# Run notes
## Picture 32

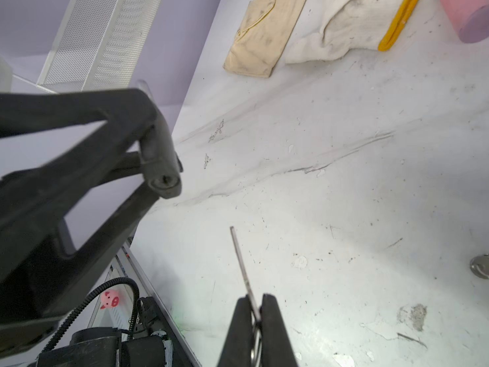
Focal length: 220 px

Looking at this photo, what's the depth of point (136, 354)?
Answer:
29.2 centimetres
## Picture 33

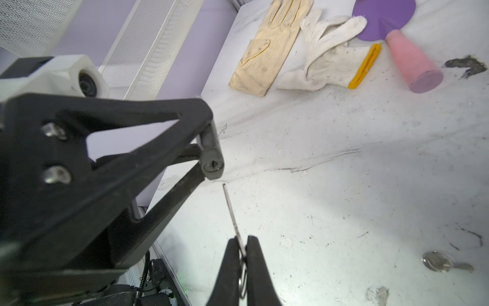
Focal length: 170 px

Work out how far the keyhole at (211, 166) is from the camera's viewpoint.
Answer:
9.8 centimetres
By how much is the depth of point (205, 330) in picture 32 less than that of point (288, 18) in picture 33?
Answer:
7.5 centimetres
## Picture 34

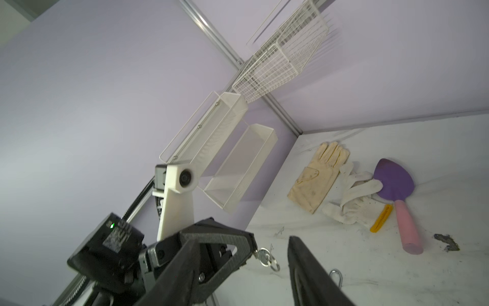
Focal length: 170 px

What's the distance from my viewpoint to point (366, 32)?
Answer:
39.6 centimetres
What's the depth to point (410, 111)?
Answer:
47.2 centimetres
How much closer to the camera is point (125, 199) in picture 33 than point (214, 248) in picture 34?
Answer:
12.7 centimetres
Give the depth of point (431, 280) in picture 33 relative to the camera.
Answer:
15.3 centimetres
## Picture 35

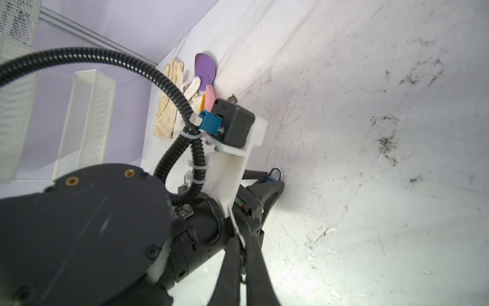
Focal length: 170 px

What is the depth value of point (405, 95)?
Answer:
16.5 centimetres
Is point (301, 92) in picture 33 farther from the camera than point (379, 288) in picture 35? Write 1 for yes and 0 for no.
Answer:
1
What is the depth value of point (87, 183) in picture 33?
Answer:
5.6 centimetres
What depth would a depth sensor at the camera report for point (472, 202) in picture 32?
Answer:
15.6 centimetres
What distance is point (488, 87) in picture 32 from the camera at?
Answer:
16.4 centimetres
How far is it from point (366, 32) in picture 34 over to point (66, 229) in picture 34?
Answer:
95.8 centimetres
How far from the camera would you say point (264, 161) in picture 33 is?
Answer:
30.6 centimetres
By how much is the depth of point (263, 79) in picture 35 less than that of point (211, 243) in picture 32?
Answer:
4.5 centimetres
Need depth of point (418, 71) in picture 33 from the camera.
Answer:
17.8 centimetres
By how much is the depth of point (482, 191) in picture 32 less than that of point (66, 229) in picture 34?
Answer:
36.5 centimetres
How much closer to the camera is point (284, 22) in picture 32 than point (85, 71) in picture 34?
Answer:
19.6 centimetres
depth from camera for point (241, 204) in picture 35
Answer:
16.4 centimetres
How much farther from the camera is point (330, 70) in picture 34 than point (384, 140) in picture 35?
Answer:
35.6 centimetres
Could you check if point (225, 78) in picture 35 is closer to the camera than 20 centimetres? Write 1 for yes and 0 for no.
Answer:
0
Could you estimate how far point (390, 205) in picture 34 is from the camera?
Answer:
37.1 centimetres
